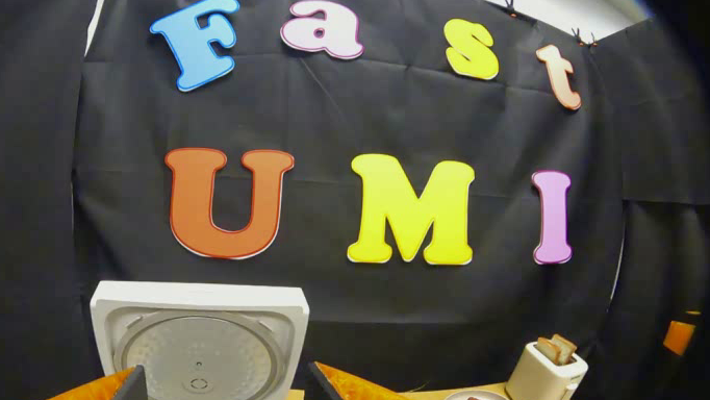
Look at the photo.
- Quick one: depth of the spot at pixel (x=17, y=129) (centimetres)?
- That's 45.1 cm.
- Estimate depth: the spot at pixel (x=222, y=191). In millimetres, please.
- 796 mm or so.
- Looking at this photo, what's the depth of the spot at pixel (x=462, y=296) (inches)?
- Estimated at 33.8 in.
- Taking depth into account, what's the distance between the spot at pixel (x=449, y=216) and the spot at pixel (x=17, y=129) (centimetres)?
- About 112.7 cm.
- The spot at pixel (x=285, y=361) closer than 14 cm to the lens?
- no
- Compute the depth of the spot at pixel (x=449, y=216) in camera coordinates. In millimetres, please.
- Maybe 891 mm.
